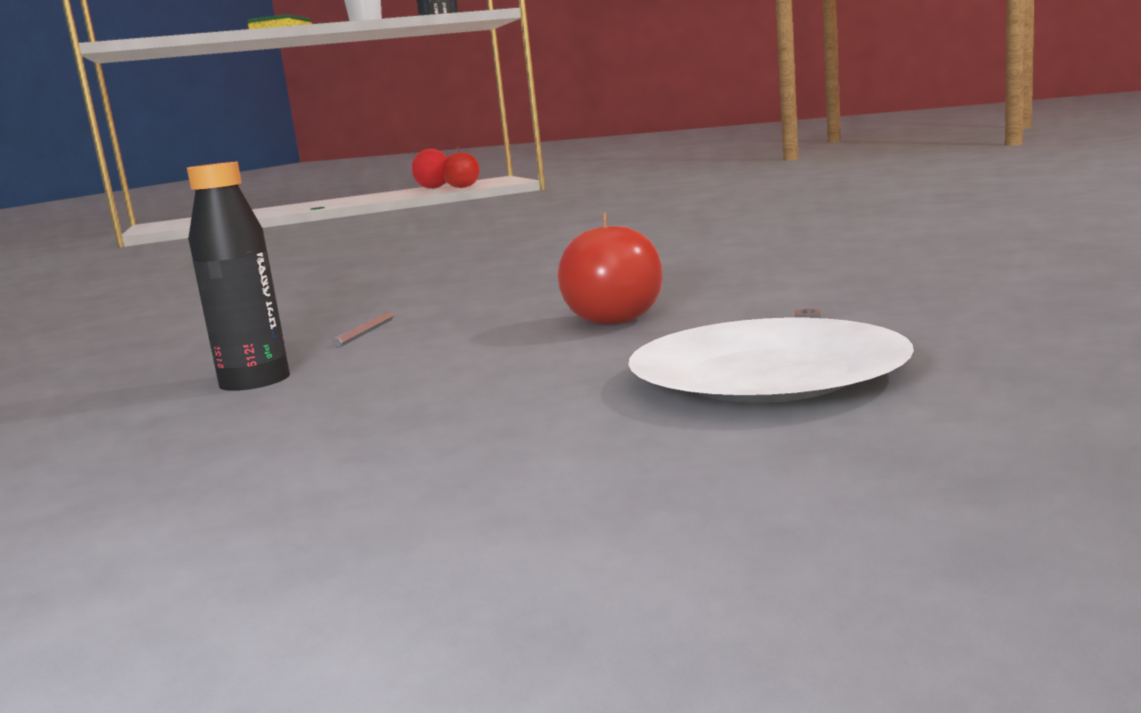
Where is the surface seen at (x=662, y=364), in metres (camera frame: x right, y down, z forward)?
(0.051, 0.005, 0.531)

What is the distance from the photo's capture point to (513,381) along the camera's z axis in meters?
0.570

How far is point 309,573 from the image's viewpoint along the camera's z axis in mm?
354

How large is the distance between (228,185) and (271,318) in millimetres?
86

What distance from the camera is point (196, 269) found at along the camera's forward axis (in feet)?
1.975

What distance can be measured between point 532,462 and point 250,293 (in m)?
0.260

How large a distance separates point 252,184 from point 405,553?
9.264ft

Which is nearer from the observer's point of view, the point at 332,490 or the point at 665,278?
the point at 332,490

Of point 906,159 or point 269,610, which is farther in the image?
point 906,159

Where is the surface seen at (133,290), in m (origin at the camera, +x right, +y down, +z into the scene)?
(-0.486, -0.073, 1.078)

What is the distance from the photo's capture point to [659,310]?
2.328ft

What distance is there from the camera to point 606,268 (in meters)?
0.644

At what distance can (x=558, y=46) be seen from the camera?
3582 millimetres

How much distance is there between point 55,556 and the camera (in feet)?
1.289

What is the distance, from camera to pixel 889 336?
0.529m

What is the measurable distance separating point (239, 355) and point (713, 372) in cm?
29.7

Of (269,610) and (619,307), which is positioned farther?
(619,307)
